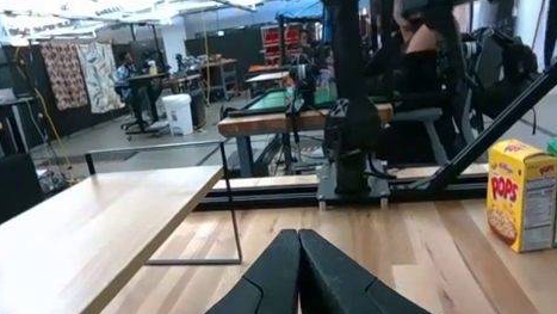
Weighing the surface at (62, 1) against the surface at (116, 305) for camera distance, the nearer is the surface at (116, 305).
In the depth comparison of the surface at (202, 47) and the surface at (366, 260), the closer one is the surface at (366, 260).
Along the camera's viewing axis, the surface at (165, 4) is 5.03 meters out.
